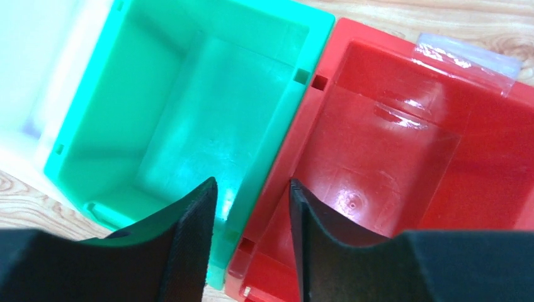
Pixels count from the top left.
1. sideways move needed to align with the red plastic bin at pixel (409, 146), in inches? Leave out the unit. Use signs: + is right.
4.3
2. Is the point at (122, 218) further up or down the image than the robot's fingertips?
down
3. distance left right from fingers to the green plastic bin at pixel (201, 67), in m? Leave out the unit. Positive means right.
-0.047
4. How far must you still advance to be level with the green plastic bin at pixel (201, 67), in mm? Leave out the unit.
114
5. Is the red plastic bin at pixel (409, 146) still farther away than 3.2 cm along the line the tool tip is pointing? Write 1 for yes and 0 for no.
1
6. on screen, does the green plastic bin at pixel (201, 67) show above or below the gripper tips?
above
